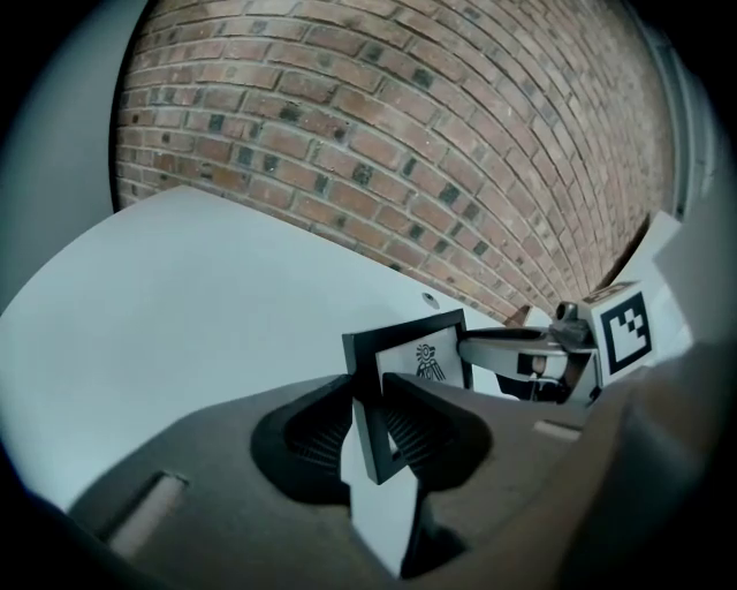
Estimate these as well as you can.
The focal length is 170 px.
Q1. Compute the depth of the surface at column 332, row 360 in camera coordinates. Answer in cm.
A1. 20.4 centimetres

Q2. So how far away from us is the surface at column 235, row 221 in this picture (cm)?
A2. 29.3 centimetres

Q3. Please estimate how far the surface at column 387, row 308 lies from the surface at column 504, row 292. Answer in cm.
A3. 51.9 centimetres

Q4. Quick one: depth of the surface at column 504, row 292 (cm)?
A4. 54.9 centimetres

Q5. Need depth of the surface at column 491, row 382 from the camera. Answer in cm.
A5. 31.6 centimetres

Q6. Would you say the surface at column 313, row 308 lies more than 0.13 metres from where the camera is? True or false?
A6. True

